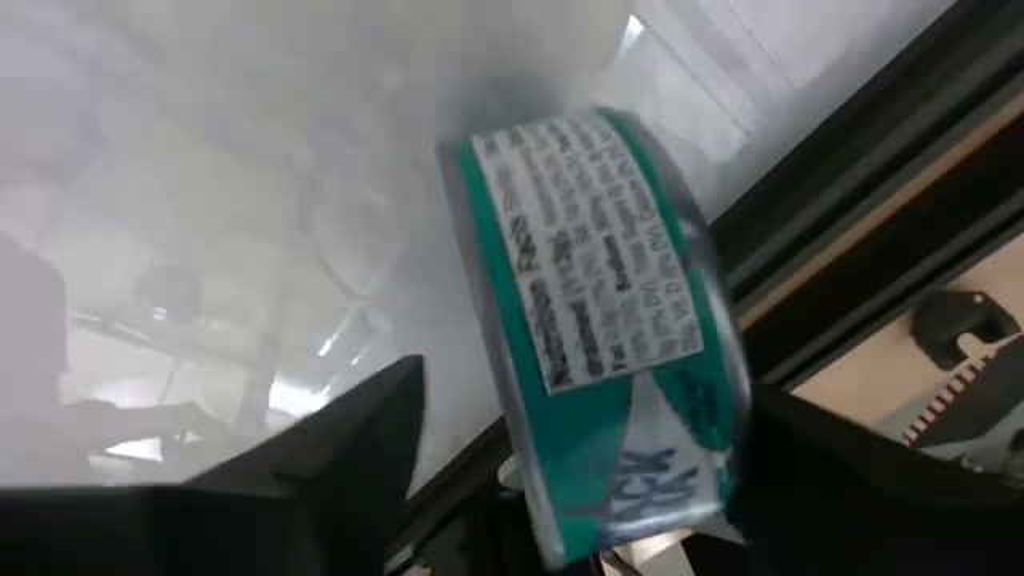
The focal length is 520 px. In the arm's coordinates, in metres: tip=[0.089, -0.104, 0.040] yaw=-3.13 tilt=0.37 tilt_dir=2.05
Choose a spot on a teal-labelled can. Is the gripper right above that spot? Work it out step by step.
Teal-labelled can: pixel (616, 304)
Where the gripper would land: (519, 243)
Offset right in the image ≈ -0.001 m
Offset up in the image ≈ 0.038 m (measured parallel to the ground, though from here the point appears below the landing spot)
Image right, in the arm's axes = (cos(yaw), sin(yaw)) = (cos(-3.13), sin(-3.13)) = (-1.000, -0.012)
Image up, in the arm's axes = (-sin(yaw), cos(yaw)) = (0.012, -1.000)
Move = offset right × image right + offset up × image up = -0.001 × (-1.000, -0.012) + 0.038 × (0.012, -1.000) = (0.001, -0.038) m
New position = tip + move = (0.089, -0.104) + (0.001, -0.038) = (0.090, -0.142) m
Distance to move = √(0.001² + (-0.038)²) = 0.038 m
Lined up (within 0.02 m)? 0.038 ≥ 0.02, so no
